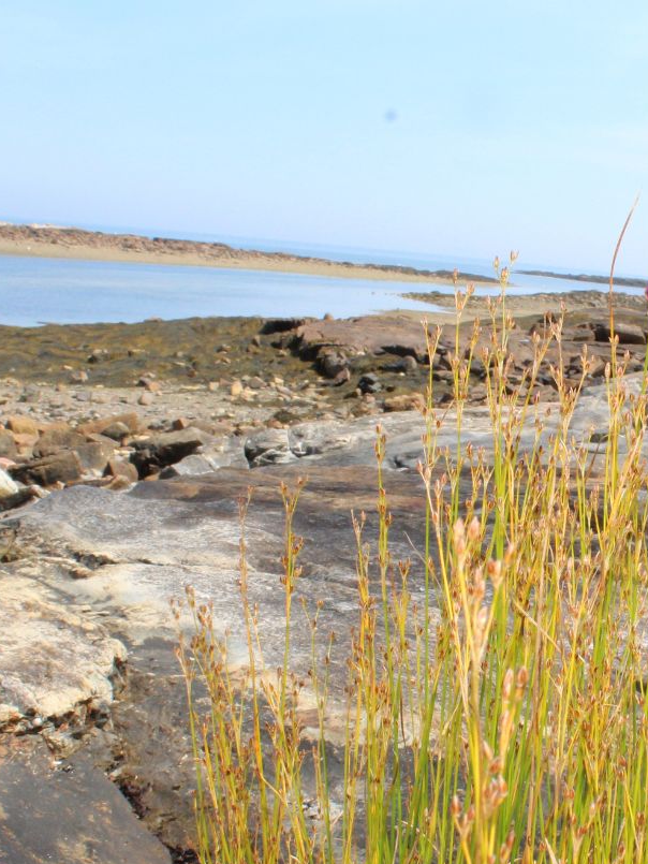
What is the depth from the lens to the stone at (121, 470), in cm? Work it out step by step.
Edges: (103, 472), (137, 472)
Actual span across the line of sight: about 25.6 cm
Apparent span = 137 - 103 = 34 px
Focal length: about 1020 px
Depth = focal length * actual span / apparent span = 1020 * 25.6 / 34 = 768.0 cm
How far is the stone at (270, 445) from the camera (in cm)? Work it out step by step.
Edges: (245, 457), (297, 457)
Actual span across the line of sight: about 34.4 cm
Apparent span = 297 - 245 = 52 px
Depth = focal length * actual span / apparent span = 1020 * 34.4 / 52 = 674.8 cm
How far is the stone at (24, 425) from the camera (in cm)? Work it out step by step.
Edges: (6, 423), (39, 427)
Actual span across the line of sight: about 31.6 cm
Apparent span = sqrt((39 - 6)^2 + (427 - 423)^2) = 33 px
Depth = focal length * actual span / apparent span = 1020 * 31.6 / 33 = 976.7 cm
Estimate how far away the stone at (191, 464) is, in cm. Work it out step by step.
Edges: (160, 475), (216, 466)
Actual span across the line of sight: about 37.4 cm
Apparent span = sqrt((216 - 160)^2 + (475 - 466)^2) = 57 px
Depth = focal length * actual span / apparent span = 1020 * 37.4 / 57 = 669.3 cm
